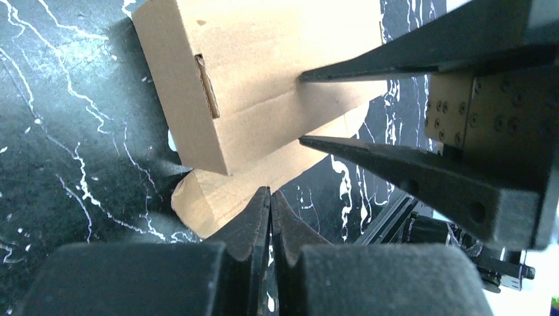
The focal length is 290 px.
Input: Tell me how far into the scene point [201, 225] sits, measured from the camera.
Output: About 0.193 metres.
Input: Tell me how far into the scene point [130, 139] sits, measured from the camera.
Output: About 0.159 metres.
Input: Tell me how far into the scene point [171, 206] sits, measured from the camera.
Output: About 0.179 metres.
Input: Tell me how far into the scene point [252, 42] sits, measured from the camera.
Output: About 0.149 metres.
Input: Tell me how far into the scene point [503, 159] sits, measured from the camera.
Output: About 0.106 metres.
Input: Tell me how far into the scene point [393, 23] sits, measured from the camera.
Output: About 0.359 metres.
